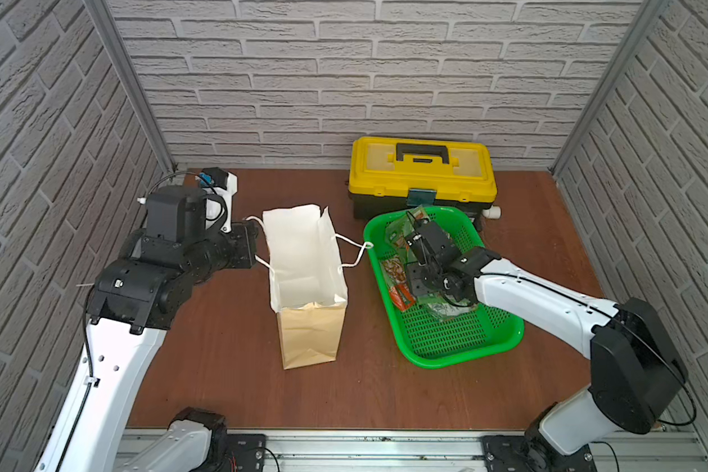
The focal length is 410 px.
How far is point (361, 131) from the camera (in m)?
1.174
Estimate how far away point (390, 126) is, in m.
1.154
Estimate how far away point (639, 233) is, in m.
0.922
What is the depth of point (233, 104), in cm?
110.1
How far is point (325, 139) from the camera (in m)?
1.184
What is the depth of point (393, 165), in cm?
100.1
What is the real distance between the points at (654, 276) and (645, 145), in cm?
28.8
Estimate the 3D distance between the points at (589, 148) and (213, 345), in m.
1.094
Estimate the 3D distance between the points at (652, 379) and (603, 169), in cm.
74.6
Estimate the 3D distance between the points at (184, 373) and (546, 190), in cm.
107.3
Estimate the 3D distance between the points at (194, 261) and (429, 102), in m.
0.800
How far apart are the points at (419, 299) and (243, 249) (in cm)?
47.2
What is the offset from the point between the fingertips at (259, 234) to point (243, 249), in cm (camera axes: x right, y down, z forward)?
-0.2, 1.5, -10.4
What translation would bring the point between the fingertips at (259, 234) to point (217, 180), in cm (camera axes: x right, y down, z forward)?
-3.8, -8.3, -10.6
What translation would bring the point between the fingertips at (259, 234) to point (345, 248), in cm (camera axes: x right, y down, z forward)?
14.4, 3.0, 5.9
